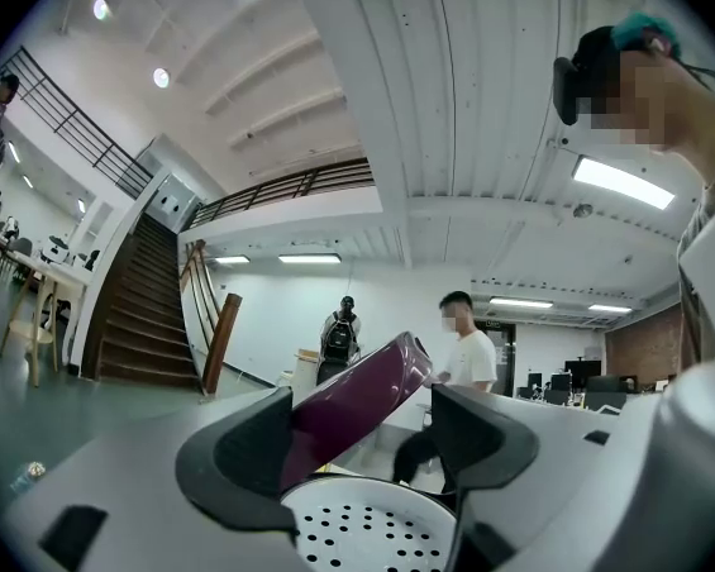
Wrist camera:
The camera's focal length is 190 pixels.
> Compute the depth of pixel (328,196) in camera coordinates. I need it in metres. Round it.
roughly 2.37 m
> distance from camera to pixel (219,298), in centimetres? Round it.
roughly 435 cm
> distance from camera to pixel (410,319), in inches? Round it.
roughly 108 in
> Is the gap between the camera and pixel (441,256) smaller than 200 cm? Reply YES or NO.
NO
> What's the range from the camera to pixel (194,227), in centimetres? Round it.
roughly 416 cm
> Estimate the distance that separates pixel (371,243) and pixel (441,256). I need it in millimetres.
roughly 1122 mm
